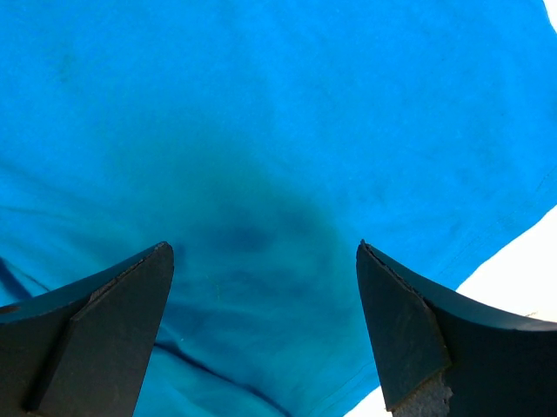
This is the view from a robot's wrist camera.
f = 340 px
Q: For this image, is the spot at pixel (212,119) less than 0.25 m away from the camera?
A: yes
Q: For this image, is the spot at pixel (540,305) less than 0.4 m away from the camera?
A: yes
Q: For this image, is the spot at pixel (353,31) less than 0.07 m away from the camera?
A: no
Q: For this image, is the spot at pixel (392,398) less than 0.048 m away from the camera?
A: no
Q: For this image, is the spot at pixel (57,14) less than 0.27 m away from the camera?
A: yes
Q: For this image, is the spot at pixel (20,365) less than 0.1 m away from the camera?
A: yes
